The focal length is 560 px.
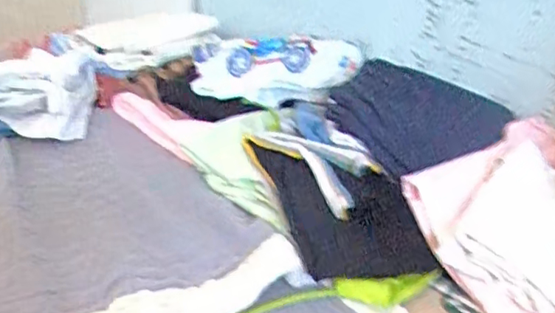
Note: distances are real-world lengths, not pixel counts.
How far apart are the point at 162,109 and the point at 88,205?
217 millimetres

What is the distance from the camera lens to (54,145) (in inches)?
29.64

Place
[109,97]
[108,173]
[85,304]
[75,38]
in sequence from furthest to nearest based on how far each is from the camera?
[75,38]
[109,97]
[108,173]
[85,304]

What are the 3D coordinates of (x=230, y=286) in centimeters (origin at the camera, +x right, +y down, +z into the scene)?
(-4.4, 12.2, 53.0)

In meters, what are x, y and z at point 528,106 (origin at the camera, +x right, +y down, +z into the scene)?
(0.332, -0.066, 0.746)

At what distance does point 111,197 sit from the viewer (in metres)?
0.656

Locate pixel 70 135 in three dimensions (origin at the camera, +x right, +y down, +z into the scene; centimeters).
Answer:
(-29.1, -3.0, 79.1)

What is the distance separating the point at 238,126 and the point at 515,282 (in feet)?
1.313

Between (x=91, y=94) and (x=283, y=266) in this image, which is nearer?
(x=283, y=266)

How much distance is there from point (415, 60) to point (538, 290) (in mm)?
444

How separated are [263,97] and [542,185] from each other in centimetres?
38.4

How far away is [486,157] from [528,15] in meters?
0.209

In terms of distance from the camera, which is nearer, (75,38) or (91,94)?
(91,94)

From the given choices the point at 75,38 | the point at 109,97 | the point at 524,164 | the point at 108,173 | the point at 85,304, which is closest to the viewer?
the point at 85,304

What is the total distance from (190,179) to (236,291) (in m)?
0.215

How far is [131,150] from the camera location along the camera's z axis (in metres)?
0.758

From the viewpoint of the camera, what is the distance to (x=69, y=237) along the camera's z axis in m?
0.593

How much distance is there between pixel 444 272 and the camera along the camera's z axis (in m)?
0.588

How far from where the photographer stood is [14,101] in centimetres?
75.9

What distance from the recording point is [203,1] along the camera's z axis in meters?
1.113

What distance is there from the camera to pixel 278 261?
0.537 meters

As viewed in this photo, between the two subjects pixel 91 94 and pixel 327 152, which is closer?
pixel 327 152

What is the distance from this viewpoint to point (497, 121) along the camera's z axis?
763mm
